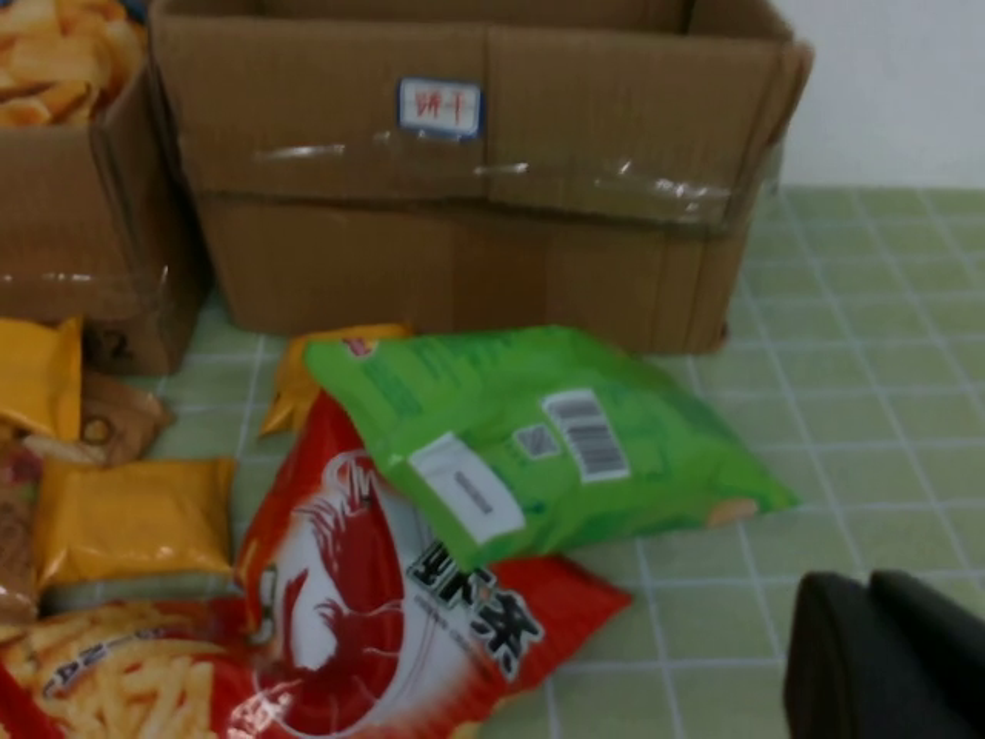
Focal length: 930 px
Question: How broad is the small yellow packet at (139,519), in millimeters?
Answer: Roughly 52 millimeters

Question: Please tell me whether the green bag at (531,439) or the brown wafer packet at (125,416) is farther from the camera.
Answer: The brown wafer packet

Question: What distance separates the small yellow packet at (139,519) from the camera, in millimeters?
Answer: Roughly 404 millimeters

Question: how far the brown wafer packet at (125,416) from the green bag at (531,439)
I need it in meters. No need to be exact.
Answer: Roughly 0.23 meters

